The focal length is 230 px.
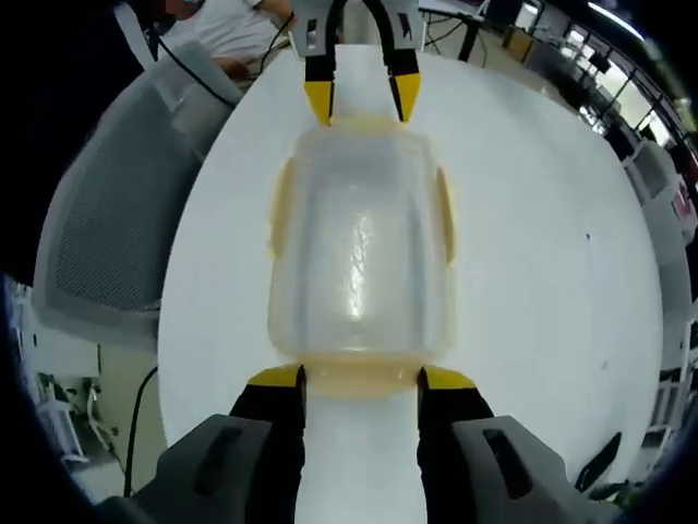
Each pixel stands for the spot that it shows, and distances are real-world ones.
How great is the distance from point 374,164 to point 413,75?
0.113m

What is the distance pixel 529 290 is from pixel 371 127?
0.896 ft

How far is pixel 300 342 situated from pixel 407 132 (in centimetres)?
27.1

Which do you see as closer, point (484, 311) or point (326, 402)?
point (326, 402)

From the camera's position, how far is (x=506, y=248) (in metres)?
0.216

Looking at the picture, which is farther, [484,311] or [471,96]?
[471,96]

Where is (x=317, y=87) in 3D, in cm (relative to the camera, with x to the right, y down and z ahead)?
(-3.2, -13.9, 14.0)

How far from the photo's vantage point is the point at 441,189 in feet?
0.754

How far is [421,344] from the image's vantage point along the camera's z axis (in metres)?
0.177

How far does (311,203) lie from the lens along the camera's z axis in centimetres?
21.8

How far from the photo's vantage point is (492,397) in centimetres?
17.0

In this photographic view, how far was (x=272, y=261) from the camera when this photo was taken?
0.205 metres

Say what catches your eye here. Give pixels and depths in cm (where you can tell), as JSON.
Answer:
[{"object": "person", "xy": [235, 28]}, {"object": "container", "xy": [360, 250], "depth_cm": 20.1}]

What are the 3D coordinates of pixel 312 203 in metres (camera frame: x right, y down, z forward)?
(-0.045, -0.060, 0.218)

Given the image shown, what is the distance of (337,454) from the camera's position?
0.508 ft

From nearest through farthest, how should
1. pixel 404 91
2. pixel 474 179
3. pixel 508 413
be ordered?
pixel 404 91 → pixel 508 413 → pixel 474 179

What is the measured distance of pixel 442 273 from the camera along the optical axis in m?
0.201

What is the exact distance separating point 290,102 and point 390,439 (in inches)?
17.48
